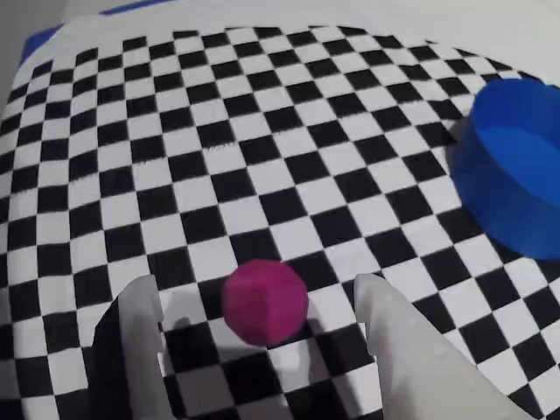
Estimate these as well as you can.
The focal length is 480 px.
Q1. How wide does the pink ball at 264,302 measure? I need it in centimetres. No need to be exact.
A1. About 3 cm

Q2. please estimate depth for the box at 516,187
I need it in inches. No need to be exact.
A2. About 8 in

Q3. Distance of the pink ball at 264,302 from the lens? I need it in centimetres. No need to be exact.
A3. About 17 cm

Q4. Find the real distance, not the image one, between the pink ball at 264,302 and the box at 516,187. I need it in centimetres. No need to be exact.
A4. About 12 cm

